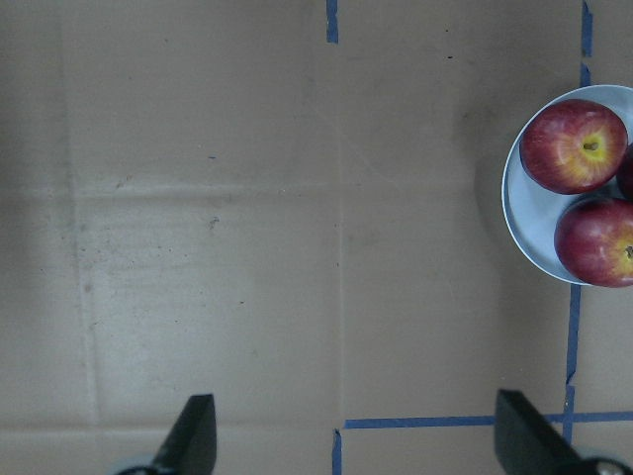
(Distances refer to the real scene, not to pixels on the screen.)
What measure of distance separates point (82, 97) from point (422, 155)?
1.049 feet

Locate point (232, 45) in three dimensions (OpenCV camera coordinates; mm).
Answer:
(-82, -173, 417)

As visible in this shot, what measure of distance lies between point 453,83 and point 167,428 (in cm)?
43.7

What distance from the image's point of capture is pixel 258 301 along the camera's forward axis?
0.445m

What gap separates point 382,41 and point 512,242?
227 mm

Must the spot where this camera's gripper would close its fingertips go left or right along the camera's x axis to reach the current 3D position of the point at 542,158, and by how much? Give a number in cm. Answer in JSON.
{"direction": "right", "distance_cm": 17.1}

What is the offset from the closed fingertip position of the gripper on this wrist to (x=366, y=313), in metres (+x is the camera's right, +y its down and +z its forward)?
(0.032, 0.017, 0.289)

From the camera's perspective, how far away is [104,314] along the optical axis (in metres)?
0.444

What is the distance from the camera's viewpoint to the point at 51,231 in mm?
433

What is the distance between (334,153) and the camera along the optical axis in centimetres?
43.0

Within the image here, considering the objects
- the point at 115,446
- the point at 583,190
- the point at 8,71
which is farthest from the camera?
the point at 115,446

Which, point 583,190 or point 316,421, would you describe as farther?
point 316,421

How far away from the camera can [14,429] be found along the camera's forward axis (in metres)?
0.457

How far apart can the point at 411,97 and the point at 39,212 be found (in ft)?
1.203

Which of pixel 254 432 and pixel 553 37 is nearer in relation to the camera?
pixel 553 37

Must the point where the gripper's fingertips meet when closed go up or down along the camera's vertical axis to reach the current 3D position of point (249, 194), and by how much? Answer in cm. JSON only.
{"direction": "up", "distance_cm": 9.8}

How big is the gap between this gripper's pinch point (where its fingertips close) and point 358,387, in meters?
0.313

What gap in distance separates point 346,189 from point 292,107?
9.1 centimetres

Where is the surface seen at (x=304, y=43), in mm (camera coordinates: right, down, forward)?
(-17, -175, 418)

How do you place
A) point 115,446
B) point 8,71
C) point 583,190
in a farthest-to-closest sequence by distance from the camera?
point 115,446, point 8,71, point 583,190

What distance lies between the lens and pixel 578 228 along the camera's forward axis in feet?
1.296

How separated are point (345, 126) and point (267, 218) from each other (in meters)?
0.114

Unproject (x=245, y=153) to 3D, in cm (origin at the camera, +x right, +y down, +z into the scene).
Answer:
(-7.2, -7.5, 42.8)

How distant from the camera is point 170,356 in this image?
0.450 meters

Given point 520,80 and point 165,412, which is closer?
point 520,80

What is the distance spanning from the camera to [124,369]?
1.479 ft

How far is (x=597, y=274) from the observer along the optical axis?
1.275 feet
